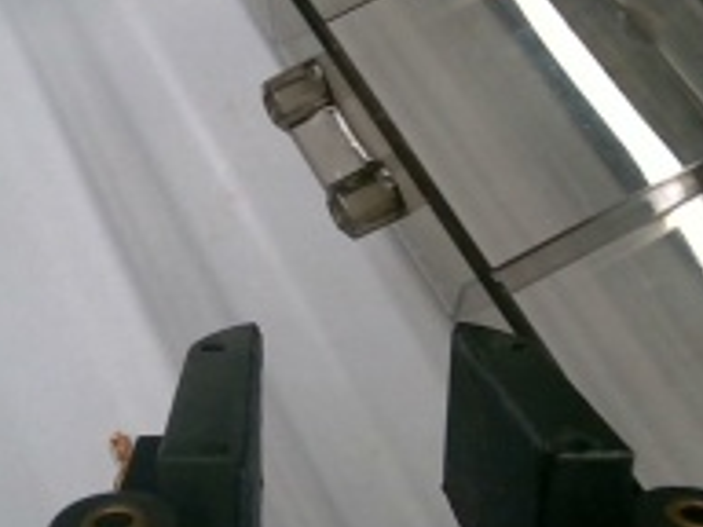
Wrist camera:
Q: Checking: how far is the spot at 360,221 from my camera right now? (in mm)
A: 140
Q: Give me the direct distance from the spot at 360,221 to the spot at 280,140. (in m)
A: 0.102
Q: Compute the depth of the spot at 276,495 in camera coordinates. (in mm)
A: 190
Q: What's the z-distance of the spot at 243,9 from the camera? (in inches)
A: 10.1
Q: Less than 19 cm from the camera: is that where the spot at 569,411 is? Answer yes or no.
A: yes
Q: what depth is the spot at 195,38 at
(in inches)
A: 9.8
